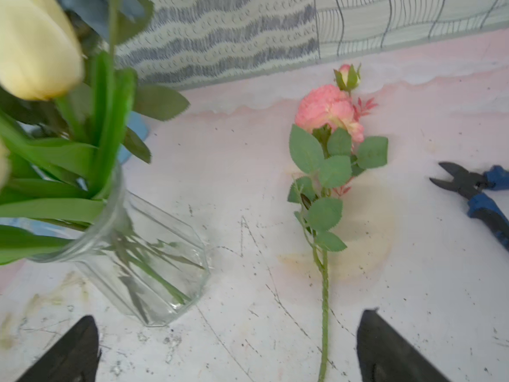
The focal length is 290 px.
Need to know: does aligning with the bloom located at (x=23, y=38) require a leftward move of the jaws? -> Yes.
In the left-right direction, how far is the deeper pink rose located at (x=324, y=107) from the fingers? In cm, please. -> right by 11.1
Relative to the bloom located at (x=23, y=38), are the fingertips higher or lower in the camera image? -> Lower.
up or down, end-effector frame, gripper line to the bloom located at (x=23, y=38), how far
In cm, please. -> up by 7.9
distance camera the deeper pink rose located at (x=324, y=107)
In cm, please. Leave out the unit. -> 32.9
